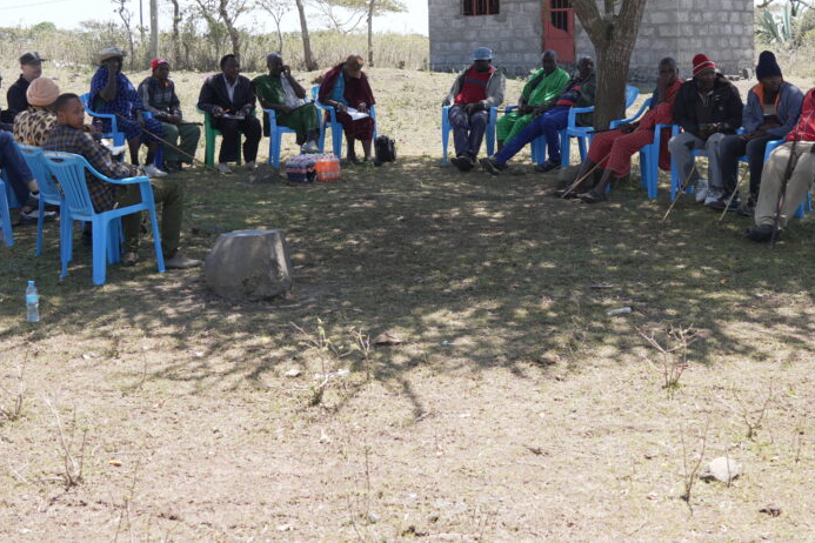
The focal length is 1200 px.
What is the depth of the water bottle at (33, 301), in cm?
640.0
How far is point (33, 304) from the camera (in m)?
6.37
